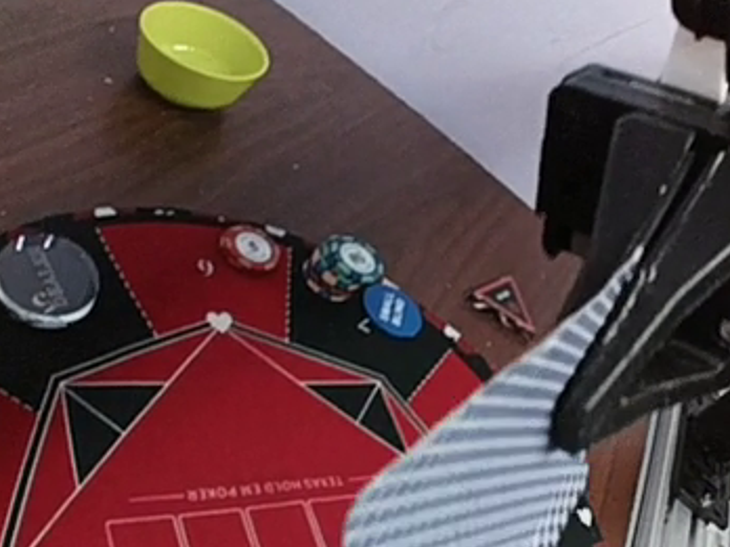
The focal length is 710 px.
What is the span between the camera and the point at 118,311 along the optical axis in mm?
389

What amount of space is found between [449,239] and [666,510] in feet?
0.990

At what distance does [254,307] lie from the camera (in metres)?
0.448

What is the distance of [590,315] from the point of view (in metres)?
0.125

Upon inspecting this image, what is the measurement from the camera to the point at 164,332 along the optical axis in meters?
0.397

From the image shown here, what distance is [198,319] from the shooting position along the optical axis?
0.416 m

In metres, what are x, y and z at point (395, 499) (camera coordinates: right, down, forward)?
(0.004, 0.031, 0.093)

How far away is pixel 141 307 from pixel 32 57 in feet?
0.845

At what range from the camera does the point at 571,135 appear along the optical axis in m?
0.178

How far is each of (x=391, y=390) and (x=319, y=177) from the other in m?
0.215

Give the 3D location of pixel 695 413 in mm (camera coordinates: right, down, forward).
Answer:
(316, 133, 616)

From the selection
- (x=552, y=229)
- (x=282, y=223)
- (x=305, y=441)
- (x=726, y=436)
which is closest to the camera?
(x=552, y=229)

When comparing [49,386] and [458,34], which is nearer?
[49,386]

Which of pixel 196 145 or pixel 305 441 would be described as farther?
pixel 196 145

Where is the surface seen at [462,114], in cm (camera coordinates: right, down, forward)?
(11.2, -18.9, 81.7)

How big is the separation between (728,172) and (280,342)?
33.2 centimetres

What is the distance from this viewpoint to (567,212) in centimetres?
20.6

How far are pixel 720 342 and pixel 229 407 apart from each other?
0.285 metres

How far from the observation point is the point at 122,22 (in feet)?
1.990

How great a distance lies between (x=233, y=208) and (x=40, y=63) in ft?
0.662

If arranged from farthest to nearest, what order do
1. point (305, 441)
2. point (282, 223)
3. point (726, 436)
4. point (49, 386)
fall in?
point (726, 436) > point (282, 223) > point (305, 441) > point (49, 386)

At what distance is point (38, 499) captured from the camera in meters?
0.292

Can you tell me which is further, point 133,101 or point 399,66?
point 399,66
